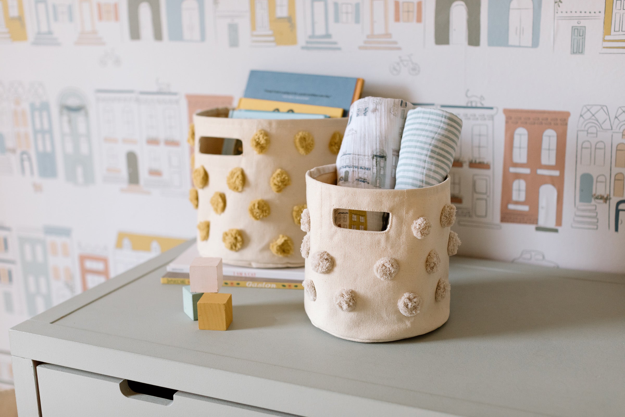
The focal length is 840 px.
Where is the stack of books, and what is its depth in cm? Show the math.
Pixel: (236, 274)
Edge pixels: (167, 267), (303, 279)
Size in the image = √((303 - 167)² + (279 - 267)²) = 137 px
Real size ≈ 19.7 cm
Depth = focal length · real size / size in the image = 840 · 19.7 / 137 = 120.8 cm
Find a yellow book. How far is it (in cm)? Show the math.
Pixel: (242, 284)
Edge pixels: (161, 280), (303, 286)
Size in the image = √((303 - 161)² + (286 - 280)²) = 142 px
Real size ≈ 20.3 cm
Depth = focal length · real size / size in the image = 840 · 20.3 / 142 = 120.1 cm
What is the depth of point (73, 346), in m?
1.054
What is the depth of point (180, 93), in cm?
144.9
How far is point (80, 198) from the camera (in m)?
1.594
